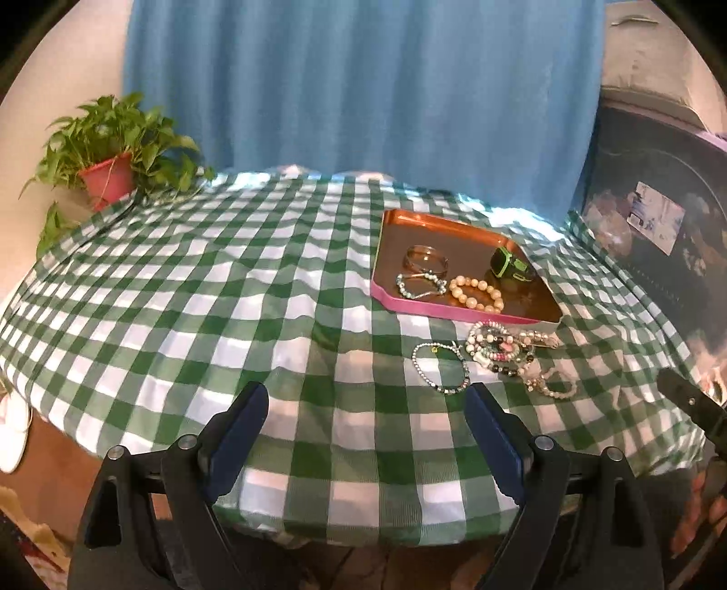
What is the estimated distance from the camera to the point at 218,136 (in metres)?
0.509

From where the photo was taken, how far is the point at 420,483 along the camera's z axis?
6.24 inches

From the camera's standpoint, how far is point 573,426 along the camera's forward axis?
0.191 metres

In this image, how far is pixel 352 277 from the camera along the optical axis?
0.317 m

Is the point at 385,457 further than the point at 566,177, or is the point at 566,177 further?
the point at 566,177

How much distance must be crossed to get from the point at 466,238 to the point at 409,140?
0.861ft

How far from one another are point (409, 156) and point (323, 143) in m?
0.196

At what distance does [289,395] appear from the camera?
198 millimetres

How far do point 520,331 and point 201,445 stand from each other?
0.301 metres

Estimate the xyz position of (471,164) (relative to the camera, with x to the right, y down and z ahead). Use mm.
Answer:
(243, -319, 536)

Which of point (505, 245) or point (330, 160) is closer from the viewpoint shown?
point (505, 245)

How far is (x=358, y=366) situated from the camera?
9.10 inches

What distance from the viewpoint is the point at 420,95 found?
44.9 cm

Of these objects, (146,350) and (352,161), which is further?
(352,161)

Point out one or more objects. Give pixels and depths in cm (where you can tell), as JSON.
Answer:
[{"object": "cream pearl bracelet", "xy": [477, 295]}, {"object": "single thin beaded bracelet", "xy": [439, 366]}, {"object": "beaded bangle", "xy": [420, 285]}, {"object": "blue curtain", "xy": [363, 91], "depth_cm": 48.5}, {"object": "potted plant", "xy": [111, 151]}, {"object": "desk", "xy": [181, 290], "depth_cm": 27.6}]

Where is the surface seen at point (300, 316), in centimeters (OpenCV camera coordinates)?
(-5.9, 0.9, 25.6)

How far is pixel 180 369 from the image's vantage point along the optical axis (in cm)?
20.0

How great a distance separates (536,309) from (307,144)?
0.582 m
